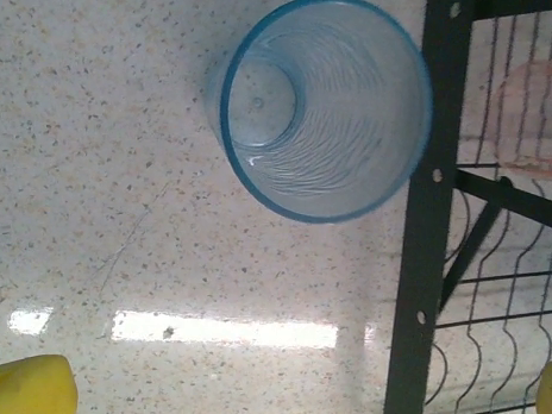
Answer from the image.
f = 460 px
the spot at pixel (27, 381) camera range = 8 cm
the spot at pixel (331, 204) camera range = 19 cm
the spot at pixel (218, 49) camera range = 29 cm
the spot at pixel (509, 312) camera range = 40 cm
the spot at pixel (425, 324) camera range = 30 cm
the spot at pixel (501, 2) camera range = 23 cm
